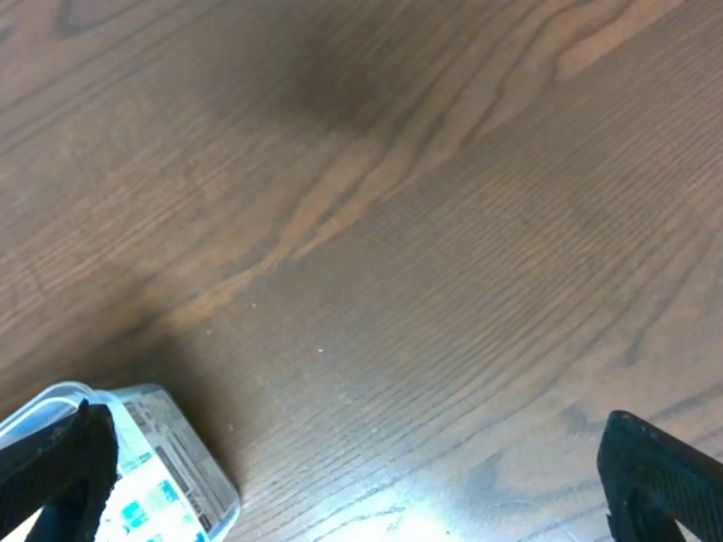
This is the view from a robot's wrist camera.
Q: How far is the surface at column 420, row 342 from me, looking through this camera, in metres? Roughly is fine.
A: It's about 0.33 meters away.
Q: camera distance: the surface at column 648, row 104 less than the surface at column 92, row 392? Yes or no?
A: no
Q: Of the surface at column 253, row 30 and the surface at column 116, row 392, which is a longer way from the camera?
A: Farther: the surface at column 253, row 30
